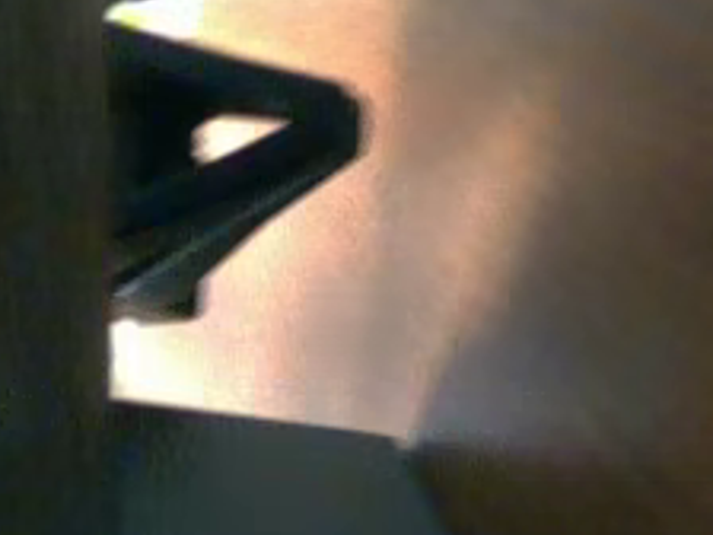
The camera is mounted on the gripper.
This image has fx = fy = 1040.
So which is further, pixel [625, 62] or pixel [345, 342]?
Pixel [345, 342]
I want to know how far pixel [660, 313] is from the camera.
18.3 centimeters
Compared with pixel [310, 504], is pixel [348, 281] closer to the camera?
No
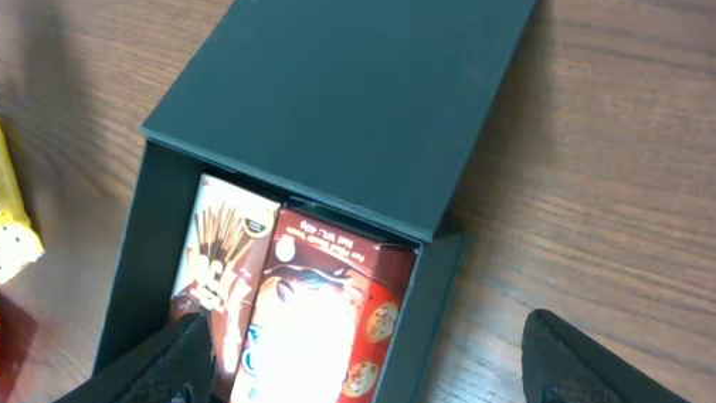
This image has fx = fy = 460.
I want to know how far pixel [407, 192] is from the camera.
22.1 centimeters
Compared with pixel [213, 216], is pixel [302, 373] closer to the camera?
Yes
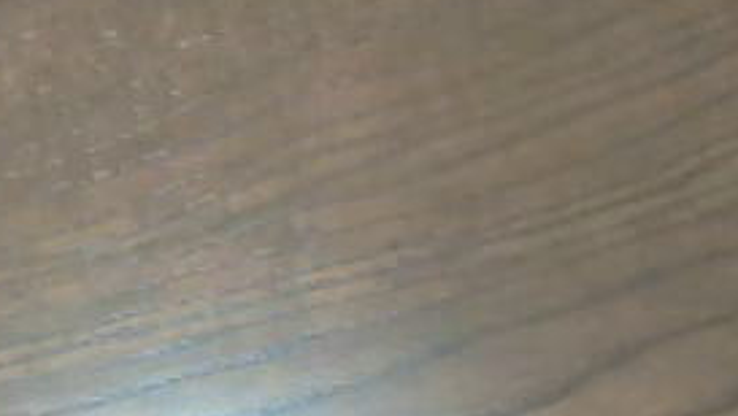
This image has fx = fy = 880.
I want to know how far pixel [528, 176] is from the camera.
26.2 centimeters
